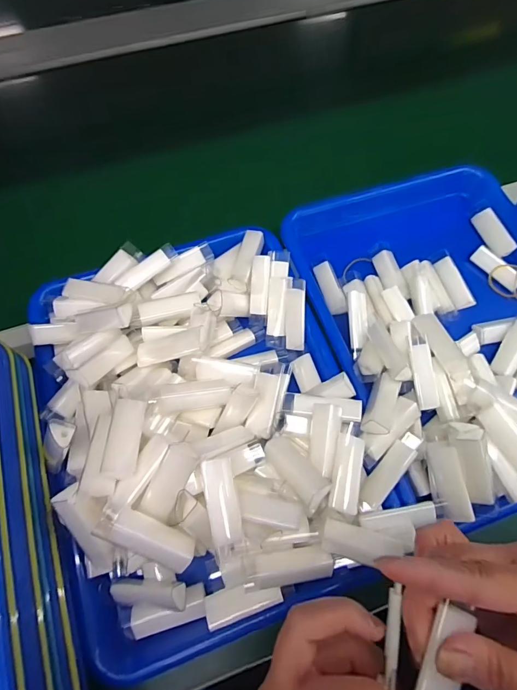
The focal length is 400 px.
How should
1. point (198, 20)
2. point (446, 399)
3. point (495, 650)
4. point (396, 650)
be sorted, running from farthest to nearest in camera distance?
1. point (198, 20)
2. point (446, 399)
3. point (396, 650)
4. point (495, 650)

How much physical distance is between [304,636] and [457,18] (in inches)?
75.97

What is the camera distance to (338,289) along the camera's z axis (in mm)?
397

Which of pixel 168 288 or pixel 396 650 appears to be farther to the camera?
pixel 168 288

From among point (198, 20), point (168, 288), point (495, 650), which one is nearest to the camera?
point (495, 650)

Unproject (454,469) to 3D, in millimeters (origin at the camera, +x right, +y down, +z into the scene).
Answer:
(149, 95, 303)

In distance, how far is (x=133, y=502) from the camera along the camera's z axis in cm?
26.5

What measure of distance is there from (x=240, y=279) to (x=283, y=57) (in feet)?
4.721

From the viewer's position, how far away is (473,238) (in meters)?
0.436

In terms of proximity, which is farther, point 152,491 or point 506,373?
point 506,373

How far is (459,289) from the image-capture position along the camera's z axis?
0.401 meters

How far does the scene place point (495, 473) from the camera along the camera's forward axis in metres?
0.304

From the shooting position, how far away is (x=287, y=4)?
4.284 feet

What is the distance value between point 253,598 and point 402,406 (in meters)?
0.182

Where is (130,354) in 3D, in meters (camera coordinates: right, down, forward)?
(-0.111, 0.008, 0.343)

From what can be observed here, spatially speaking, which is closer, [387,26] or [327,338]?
[327,338]

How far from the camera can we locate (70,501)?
10.01 inches

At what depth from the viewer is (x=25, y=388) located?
0.314 m

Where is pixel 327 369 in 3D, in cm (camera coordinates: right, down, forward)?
(6.1, 2.2, 35.4)

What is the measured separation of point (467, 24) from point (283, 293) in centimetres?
171.3

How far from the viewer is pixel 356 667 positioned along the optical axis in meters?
0.209

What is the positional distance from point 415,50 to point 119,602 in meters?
1.918

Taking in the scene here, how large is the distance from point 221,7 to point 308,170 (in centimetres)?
107.0
